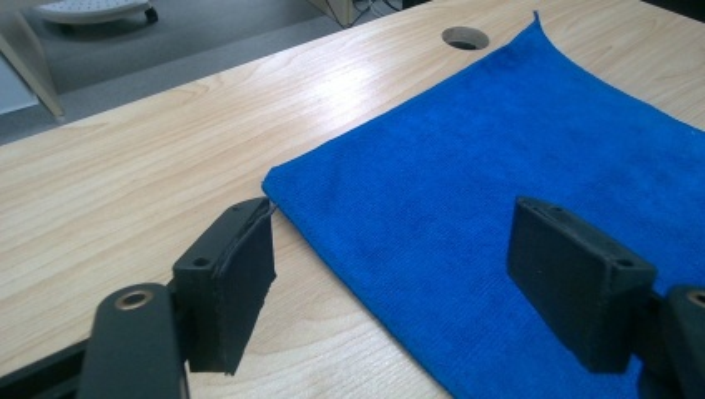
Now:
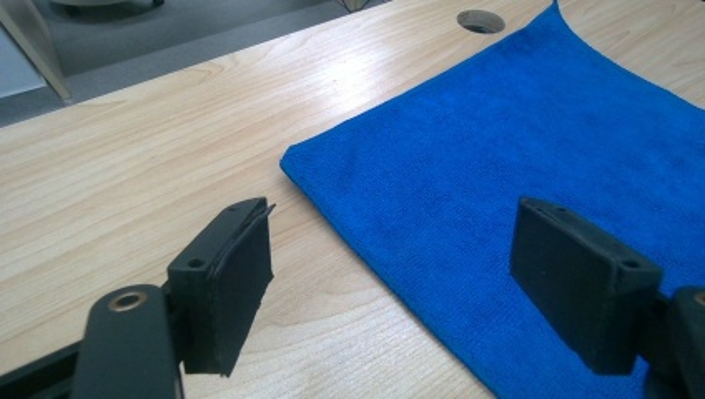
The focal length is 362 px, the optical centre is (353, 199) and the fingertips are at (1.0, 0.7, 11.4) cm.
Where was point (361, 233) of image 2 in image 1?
[343, 256]
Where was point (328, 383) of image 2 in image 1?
out of view
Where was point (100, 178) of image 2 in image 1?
[79, 203]
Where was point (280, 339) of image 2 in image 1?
[259, 369]
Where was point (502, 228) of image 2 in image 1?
[486, 248]
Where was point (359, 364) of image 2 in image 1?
[340, 394]
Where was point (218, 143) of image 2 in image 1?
[200, 165]
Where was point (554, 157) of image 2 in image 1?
[539, 173]
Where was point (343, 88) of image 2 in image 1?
[327, 108]
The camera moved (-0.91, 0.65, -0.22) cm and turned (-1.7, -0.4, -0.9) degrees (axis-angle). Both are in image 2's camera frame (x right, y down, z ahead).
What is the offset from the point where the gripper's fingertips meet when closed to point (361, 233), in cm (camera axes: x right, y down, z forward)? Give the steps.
In image 1: (343, 256)
Lens distortion: small
With the camera's turn undone = (343, 256) rotated by (1.7, 0.4, 0.9) degrees = (345, 245)
Shift in x = 345 - 361 = -16 px
Pixels from centre = 345 - 353 = -8 px
Depth = (focal length * move right - pixels from centre * move ahead) / shift = (362 * (-0.91) - (-8) * (-0.22)) / (-16) = (-329.42 - 1.76) / (-16) = -331.18 / (-16) = 20.7 cm
Right of the camera = (x - centre x) * depth / focal length = (361 - 353) * 20.7 / 362 = 0.5 cm
Down from the camera = (y - centre y) * depth / focal length = (233 - 199) * 20.7 / 362 = 1.9 cm
From the fingertips = (right, down, depth) - fingertips = (0.5, 1.9, 20.7) - (1.0, 0.7, 11.4) = (-0.5, 1.2, 9.3) cm
Between the fingers? no
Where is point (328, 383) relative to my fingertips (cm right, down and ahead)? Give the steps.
In image 1: out of view, so can't triangulate
Depth ~ 16.4 cm
Right of the camera = (x - centre x) * depth / focal length = (328 - 353) * 16.4 / 362 = -1.1 cm
Down from the camera = (y - centre y) * depth / focal length = (383 - 199) * 16.4 / 362 = 8.3 cm
From the fingertips = (right, down, depth) - fingertips = (-1.1, 8.3, 16.4) - (1.0, 0.7, 11.4) = (-2.1, 7.6, 5.0) cm
Between the fingers? no
